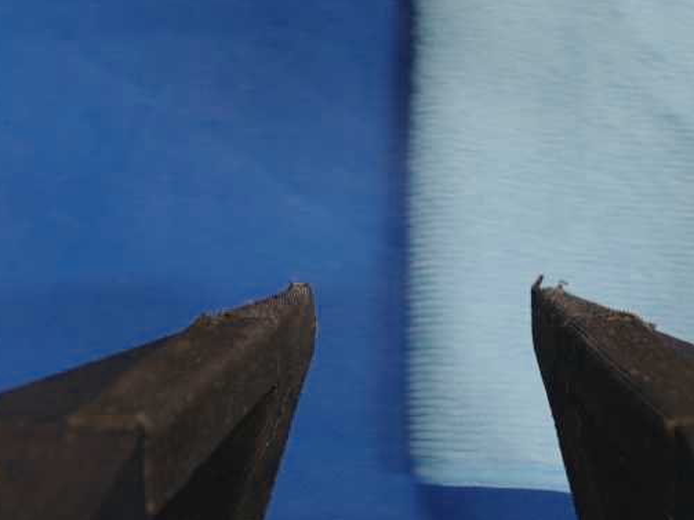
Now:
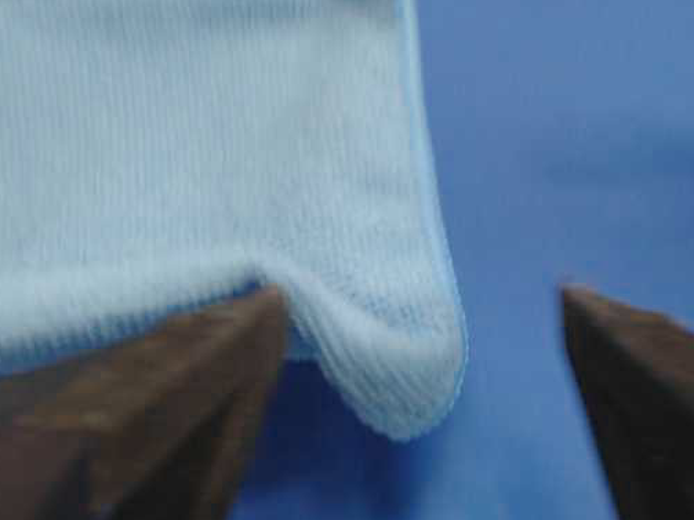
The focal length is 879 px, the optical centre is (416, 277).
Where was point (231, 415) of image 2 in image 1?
on the gripper
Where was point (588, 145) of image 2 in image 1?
out of view
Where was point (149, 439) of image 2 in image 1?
on the gripper
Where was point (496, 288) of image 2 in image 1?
out of view
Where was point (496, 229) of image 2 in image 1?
out of view
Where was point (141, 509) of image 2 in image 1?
on the gripper
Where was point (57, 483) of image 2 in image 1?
on the gripper
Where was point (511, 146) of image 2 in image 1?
out of view
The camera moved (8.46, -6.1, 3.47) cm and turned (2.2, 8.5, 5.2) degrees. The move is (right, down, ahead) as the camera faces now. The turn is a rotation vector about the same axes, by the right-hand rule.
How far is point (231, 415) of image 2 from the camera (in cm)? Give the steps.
Match in image 1: it moves with the camera, so can't triangulate
Estimated depth: about 14.1 cm
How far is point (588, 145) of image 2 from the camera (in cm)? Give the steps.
Match in image 1: out of view, so can't triangulate
Estimated depth: about 23.1 cm
